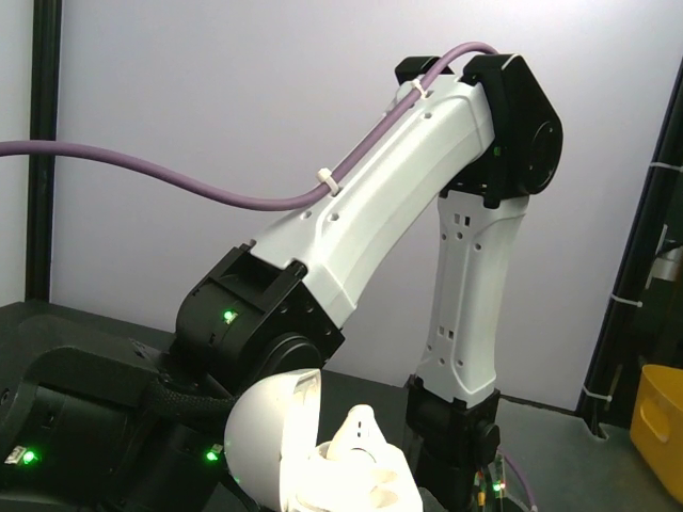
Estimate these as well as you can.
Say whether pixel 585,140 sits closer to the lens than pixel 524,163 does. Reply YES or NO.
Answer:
NO.
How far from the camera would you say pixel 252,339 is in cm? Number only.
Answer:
22.4
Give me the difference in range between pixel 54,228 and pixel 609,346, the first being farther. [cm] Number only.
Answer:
16.6
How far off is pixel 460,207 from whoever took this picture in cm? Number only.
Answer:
38.1
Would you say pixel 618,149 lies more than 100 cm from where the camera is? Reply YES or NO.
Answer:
NO.
